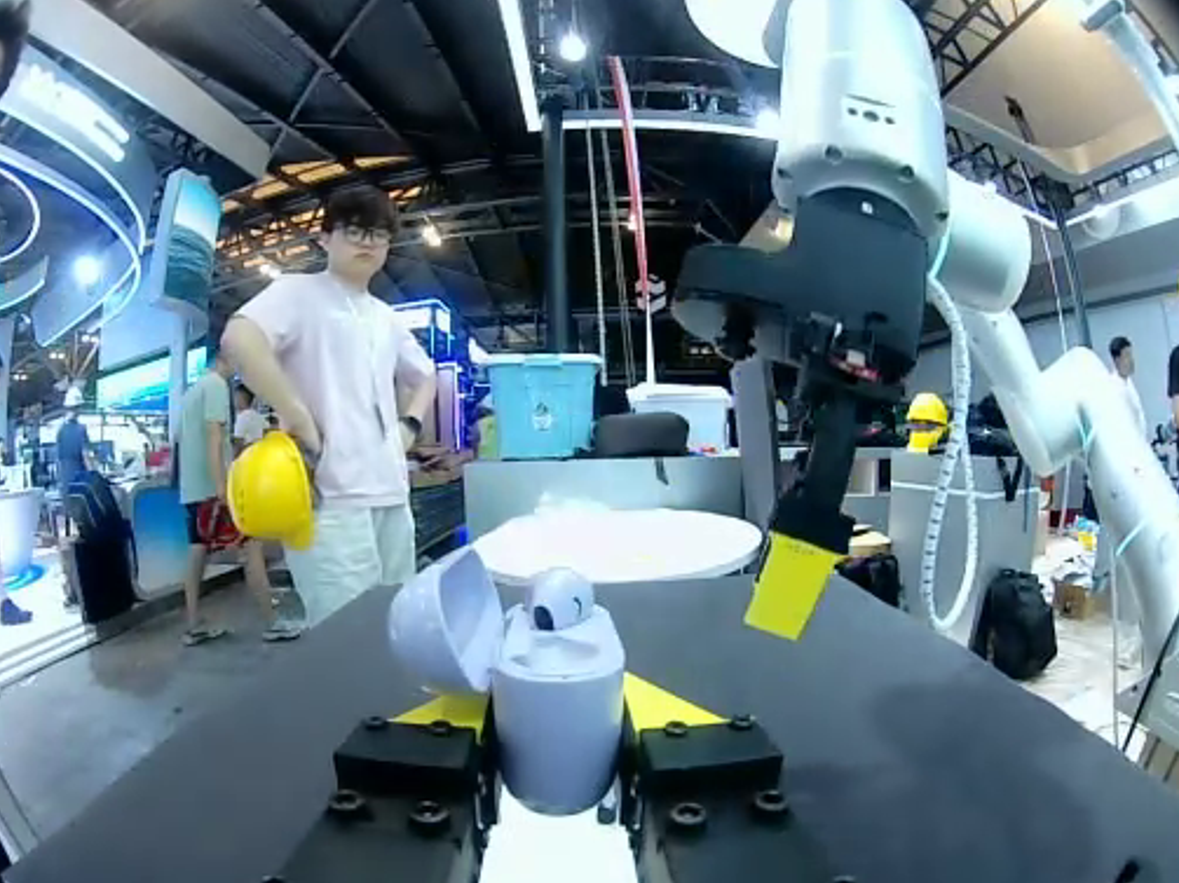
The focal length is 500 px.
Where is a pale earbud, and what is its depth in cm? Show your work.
Location: (563, 598)
Edges: (527, 604), (592, 591)
Size in the image = √((592 - 527)² + (604 - 591)²) = 66 px
Actual size ≈ 1.4 cm
Depth = focal length · actual size / size in the image = 500 · 1.4 / 66 = 10.6 cm
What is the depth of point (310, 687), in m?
0.36
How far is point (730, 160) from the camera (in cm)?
368.5
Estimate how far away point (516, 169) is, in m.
4.54
